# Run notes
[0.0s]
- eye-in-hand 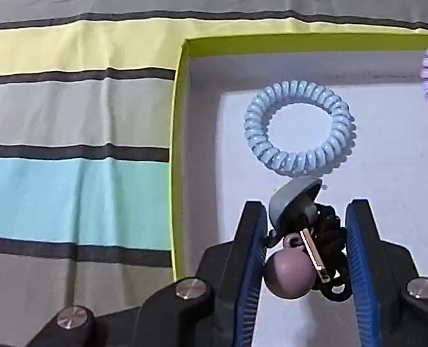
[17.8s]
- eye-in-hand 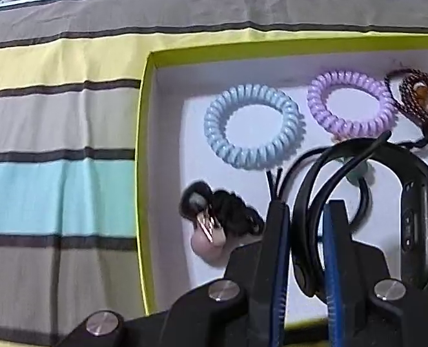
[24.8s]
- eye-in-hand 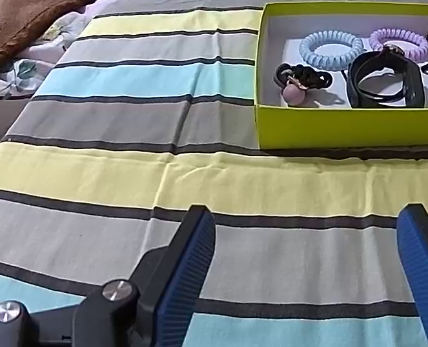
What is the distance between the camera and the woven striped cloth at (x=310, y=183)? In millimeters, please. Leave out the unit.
226
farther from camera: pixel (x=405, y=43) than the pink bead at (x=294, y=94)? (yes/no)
Yes
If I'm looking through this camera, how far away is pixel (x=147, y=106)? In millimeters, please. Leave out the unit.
295
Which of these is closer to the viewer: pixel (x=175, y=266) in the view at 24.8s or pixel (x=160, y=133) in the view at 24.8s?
pixel (x=175, y=266) in the view at 24.8s
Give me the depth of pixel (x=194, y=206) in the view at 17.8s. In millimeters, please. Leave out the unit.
184
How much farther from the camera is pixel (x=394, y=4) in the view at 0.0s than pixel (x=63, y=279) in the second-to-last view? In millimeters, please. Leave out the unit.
62
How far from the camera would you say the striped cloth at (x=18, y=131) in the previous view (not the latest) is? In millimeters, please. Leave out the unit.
232
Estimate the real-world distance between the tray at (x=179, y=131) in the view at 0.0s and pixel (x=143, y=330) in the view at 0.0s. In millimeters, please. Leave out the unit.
107
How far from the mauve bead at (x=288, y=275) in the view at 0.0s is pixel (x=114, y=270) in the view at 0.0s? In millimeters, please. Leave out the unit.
91
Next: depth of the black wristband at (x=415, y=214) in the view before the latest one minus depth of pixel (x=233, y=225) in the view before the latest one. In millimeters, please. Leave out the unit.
-49
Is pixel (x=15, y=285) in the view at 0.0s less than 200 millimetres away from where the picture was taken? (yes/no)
Yes
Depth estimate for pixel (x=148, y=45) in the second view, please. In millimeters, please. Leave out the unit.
264
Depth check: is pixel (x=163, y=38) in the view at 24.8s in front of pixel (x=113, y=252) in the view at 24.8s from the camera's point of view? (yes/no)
No
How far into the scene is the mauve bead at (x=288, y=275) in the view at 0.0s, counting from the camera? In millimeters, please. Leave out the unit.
107
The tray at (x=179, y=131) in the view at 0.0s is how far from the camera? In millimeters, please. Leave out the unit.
171
